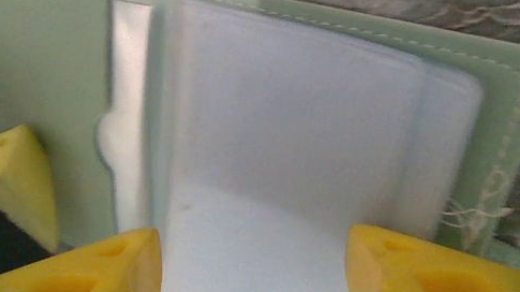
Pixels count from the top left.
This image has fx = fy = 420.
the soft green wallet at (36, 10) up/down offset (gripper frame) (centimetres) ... up: 3.7
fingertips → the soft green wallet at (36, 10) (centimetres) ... 9.6
